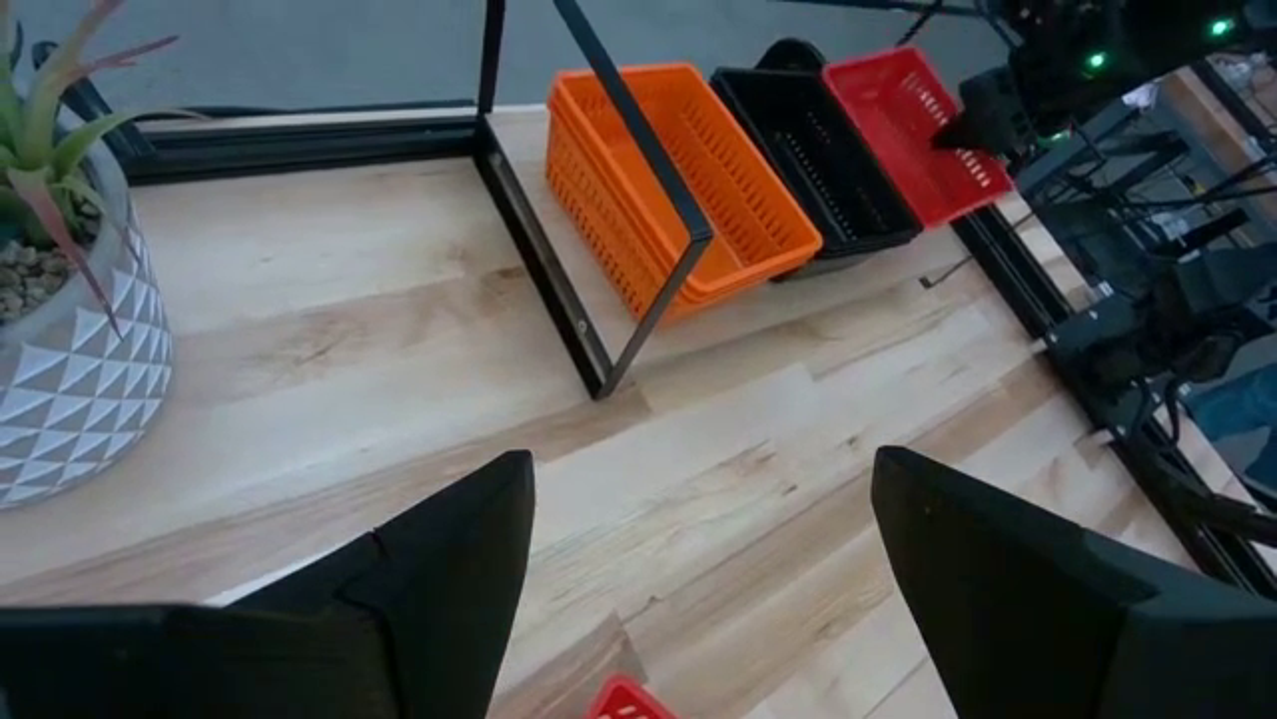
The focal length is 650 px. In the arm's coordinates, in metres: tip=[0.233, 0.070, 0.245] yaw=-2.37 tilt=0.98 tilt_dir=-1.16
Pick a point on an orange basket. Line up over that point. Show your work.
Orange basket: pixel (605, 186)
Spot straight below the gripper: (419, 653)
Offset right in the image ~ 0.040 m
Offset up in the image ~ 0.225 m
Image right, in the arm's axes = (cos(yaw), sin(yaw)) = (cos(-2.37), sin(-2.37)) = (-0.717, -0.697)
Image up, in the arm's axes = (-sin(yaw), cos(yaw)) = (0.697, -0.717)
Move = offset right * image right + offset up * image up = 0.040 * (-0.717, -0.697) + 0.225 * (0.697, -0.717) = (0.128, -0.189) m
Goal = tip + move = (0.233, 0.070) + (0.128, -0.189) = (0.361, -0.119) m
Length of the move = sqrt(0.128**2 + (-0.189)**2) = 0.228 m
Lined up before moving (within 0.02 m)? 0.228 >= 0.02, so no
